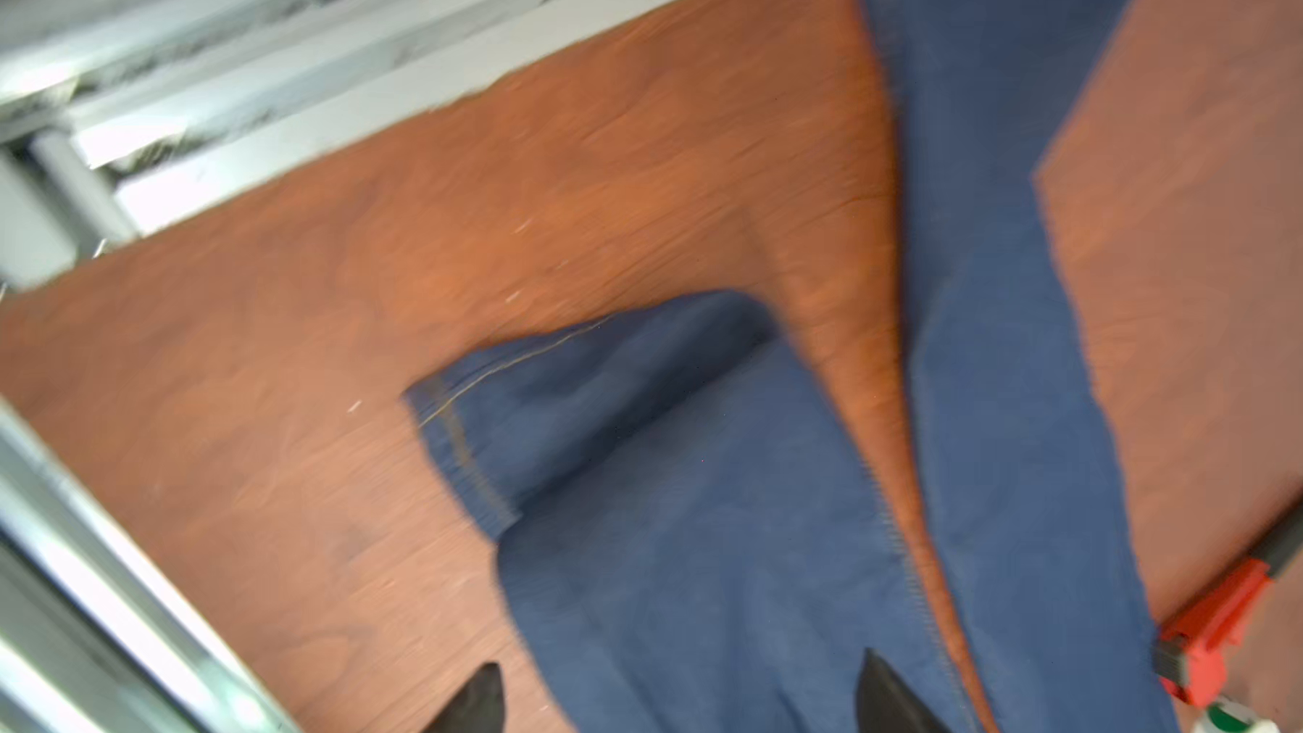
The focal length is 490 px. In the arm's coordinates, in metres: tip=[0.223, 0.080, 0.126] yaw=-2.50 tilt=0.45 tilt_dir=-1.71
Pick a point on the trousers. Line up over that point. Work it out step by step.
Trousers: pixel (640, 445)
Going straight down, the gripper lands at: (585, 486)
Error right in the picture ≈ 0.019 m
Error up in the picture ≈ 0.020 m
Picture right, in the arm's axes = (cos(yaw), sin(yaw)) = (cos(-2.50), sin(-2.50)) = (-0.801, -0.598)
Picture up, in the arm's axes = (-sin(yaw), cos(yaw)) = (0.598, -0.801)
Move = error right × picture right + error up × picture up = 0.019 × (-0.801, -0.598) + 0.020 × (0.598, -0.801) = (-0.003, -0.027) m
Target = tip + move = (0.223, 0.080) + (-0.003, -0.027) = (0.220, 0.053) m
Distance to move = √((-0.003)² + (-0.027)²) = 0.027 m
Lined up already (within 0.02 m)? 0.027 ≥ 0.02, so no
